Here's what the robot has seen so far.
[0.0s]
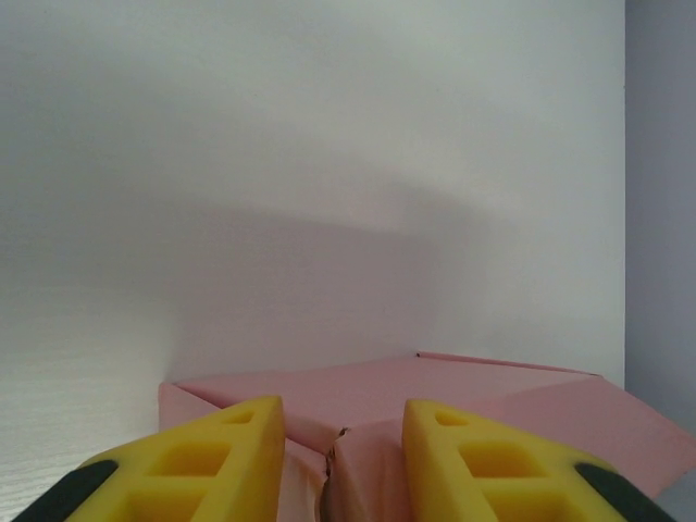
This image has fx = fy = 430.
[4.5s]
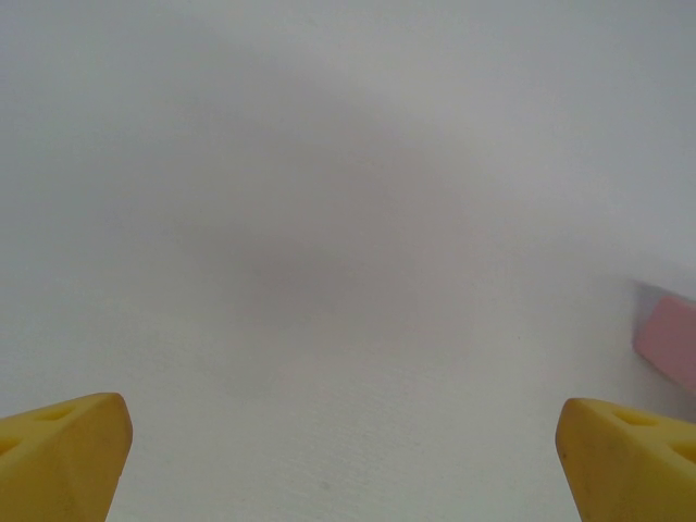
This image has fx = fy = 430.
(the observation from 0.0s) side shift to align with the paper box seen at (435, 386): right by 0.031 metres
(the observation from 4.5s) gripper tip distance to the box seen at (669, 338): 0.269 metres
